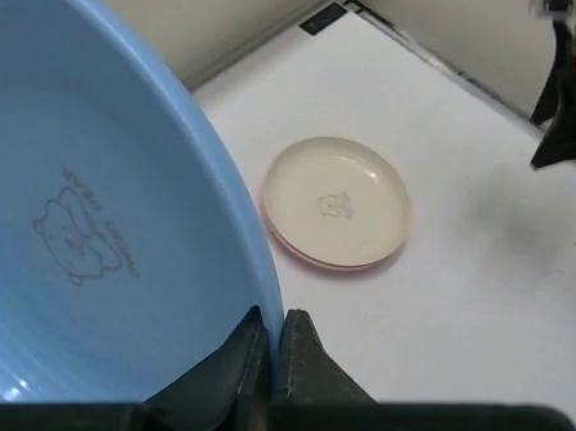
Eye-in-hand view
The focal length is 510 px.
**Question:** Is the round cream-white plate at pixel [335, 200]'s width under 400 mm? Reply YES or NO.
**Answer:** YES

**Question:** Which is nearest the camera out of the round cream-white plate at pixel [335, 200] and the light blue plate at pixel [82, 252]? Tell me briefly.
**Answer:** The light blue plate is the nearer one.

